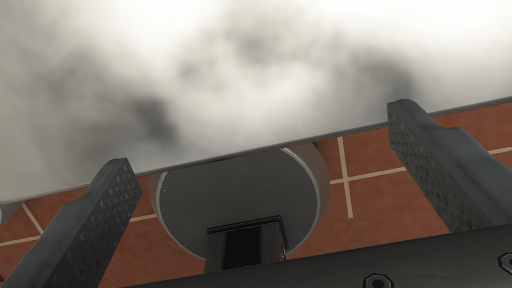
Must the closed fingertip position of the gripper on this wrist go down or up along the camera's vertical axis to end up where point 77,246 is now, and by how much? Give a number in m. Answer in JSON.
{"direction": "down", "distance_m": 0.029}

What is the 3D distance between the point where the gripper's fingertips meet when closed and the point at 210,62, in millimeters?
88

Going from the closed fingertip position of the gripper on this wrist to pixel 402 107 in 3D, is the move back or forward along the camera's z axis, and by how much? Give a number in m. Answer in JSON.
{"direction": "back", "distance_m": 0.019}

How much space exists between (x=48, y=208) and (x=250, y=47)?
1.42 m

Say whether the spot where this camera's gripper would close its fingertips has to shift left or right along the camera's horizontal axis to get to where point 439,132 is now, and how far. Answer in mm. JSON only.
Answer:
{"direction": "right", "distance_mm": 58}

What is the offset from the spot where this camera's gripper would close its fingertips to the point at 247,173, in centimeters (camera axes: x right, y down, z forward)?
(-2.4, 7.8, 82.1)

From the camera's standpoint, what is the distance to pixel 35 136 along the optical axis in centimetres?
24.2

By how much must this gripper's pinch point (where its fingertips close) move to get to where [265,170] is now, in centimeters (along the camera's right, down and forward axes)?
(2.6, 7.0, 81.6)

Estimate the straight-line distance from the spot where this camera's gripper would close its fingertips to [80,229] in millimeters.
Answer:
73

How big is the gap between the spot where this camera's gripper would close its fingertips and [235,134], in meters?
0.09

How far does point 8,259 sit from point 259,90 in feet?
5.61

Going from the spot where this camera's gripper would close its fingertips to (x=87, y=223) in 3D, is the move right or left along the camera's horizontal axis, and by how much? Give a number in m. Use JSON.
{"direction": "left", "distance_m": 0.056}

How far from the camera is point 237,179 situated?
98.3 cm

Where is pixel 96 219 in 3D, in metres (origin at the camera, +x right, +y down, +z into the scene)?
(-0.055, 0.026, 0.122)

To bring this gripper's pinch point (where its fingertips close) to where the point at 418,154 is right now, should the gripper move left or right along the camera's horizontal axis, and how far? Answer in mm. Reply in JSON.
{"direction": "right", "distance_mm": 53}

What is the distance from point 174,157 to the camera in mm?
249

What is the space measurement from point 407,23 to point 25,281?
0.705 ft

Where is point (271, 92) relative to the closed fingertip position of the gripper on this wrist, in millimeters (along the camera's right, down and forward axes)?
(10, -36, 73)

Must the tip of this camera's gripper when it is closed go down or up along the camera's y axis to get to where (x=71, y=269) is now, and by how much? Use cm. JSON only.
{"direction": "down", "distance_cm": 3.4}

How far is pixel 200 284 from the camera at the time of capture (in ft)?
0.21
